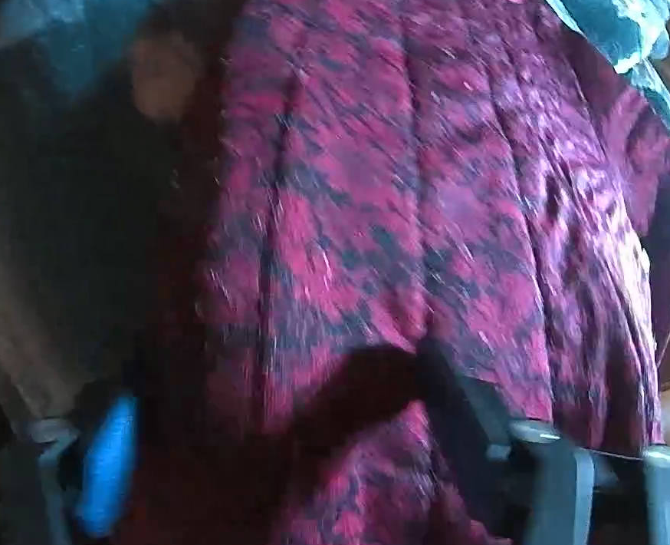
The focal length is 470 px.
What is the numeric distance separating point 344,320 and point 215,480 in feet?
0.150

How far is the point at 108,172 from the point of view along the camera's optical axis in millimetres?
121

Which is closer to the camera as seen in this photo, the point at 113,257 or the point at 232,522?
the point at 232,522

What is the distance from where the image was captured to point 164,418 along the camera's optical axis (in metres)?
0.093

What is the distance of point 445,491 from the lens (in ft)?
0.344

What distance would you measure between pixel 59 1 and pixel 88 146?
0.056 metres

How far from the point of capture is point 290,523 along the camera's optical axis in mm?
86

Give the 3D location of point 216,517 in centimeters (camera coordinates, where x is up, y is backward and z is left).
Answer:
(-5.0, -8.4, 2.3)

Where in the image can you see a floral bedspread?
[48,17]

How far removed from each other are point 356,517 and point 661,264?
21.98 inches

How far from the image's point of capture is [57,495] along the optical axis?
0.184 ft

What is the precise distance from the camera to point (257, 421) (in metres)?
0.093

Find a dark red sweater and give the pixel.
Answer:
[370, 170]

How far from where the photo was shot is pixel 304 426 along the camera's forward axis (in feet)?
0.321

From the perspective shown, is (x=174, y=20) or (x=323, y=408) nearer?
(x=323, y=408)

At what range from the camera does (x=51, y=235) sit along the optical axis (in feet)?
0.380

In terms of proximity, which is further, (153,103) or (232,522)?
(153,103)

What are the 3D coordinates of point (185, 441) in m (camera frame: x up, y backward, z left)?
(-0.036, -0.090, 0.030)

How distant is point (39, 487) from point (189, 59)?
132 mm
